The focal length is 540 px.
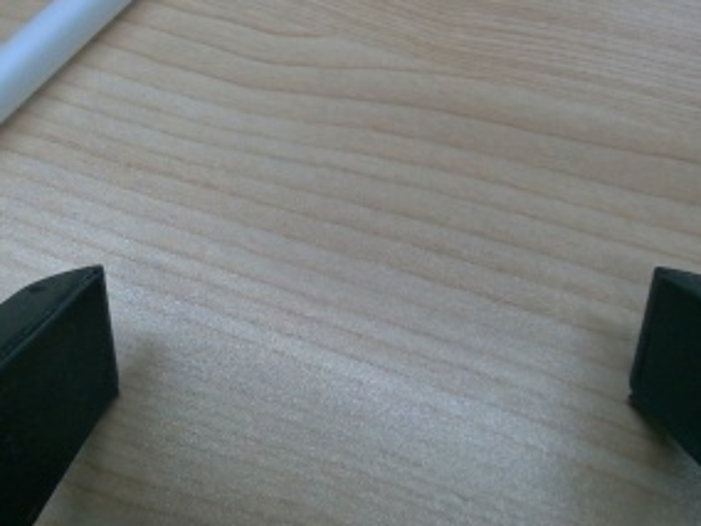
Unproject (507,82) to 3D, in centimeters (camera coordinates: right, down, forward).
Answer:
(3.8, -4.4, 13.3)

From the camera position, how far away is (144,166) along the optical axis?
119mm

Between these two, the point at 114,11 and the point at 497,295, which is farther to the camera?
the point at 114,11

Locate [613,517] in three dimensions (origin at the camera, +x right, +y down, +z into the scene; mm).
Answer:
(45, 43, 94)

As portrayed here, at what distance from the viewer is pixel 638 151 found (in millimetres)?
125

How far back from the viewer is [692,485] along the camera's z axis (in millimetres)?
96

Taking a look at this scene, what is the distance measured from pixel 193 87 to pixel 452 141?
64mm

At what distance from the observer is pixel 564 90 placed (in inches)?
5.20

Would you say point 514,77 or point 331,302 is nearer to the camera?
point 331,302

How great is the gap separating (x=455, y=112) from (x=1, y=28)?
0.121m

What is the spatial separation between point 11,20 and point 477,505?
16.1cm

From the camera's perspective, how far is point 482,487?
0.312 ft

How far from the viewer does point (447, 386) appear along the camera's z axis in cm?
10.2

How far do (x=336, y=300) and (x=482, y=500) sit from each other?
44mm

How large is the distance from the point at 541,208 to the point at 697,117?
0.158 feet

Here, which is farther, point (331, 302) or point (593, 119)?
point (593, 119)

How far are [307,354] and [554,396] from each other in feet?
0.153

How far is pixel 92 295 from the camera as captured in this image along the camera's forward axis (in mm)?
75

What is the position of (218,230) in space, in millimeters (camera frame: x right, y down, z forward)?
(-28, -7, 113)

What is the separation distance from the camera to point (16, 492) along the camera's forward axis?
0.199ft

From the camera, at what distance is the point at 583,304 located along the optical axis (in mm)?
109
